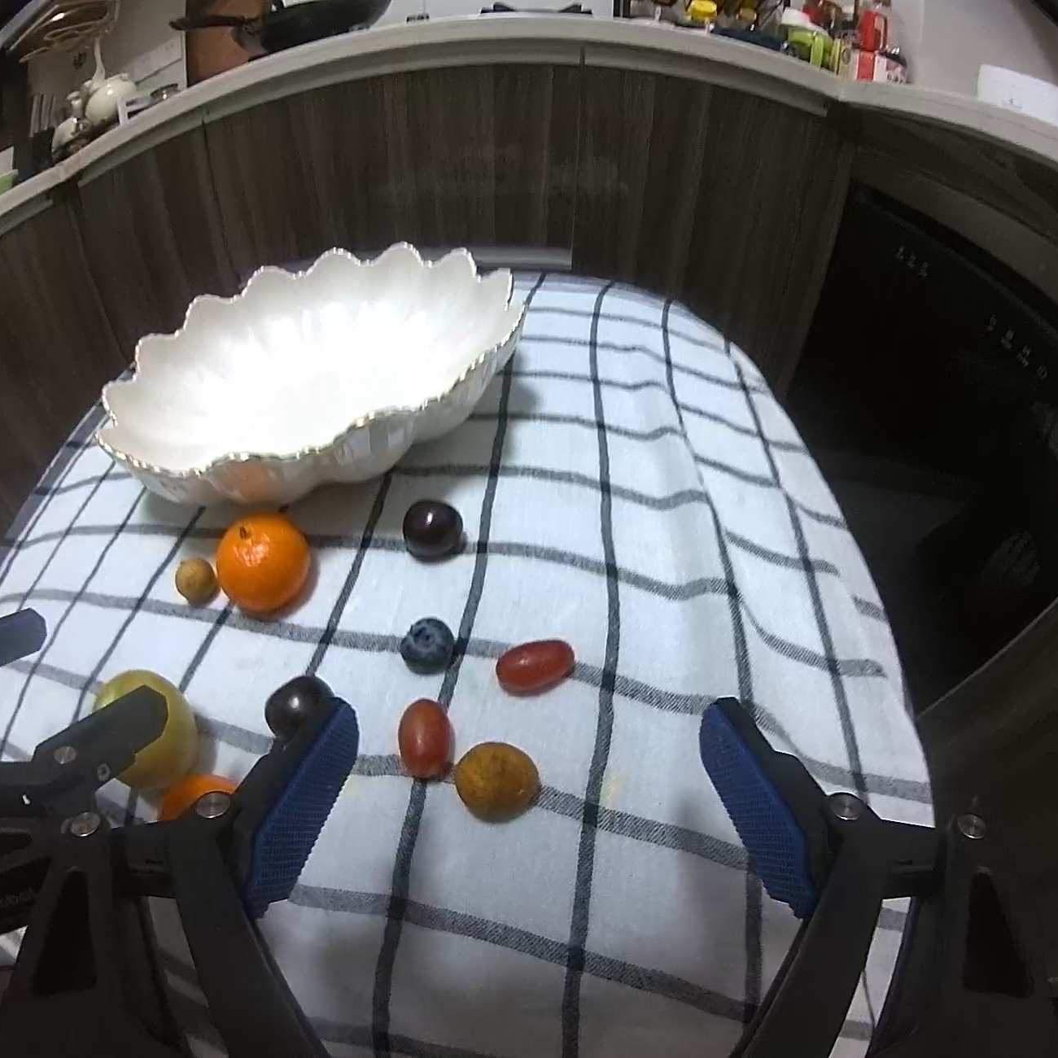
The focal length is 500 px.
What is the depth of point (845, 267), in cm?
52.3
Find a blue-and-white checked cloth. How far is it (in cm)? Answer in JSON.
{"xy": [650, 516], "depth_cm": 24.5}
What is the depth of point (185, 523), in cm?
24.9
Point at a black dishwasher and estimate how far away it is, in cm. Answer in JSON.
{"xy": [949, 442], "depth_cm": 46.3}
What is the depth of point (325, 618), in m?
0.21
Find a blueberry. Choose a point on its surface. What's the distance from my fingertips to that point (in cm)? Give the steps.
Where the fingertips would meet: at (534, 701), depth ≈ 12.9 cm
Blueberry: at (429, 640), depth ≈ 19.1 cm
Ahead = object depth - fingertip depth = 19.1 - 12.9 = 6.2 cm
Right of the fingertips ≈ -4.0 cm
Down from the fingertips ≈ -0.6 cm
Distance = √(ahead² + right² + down²) = √(6.2² + (-4.0)² + (-0.6)²) = 7.4 cm
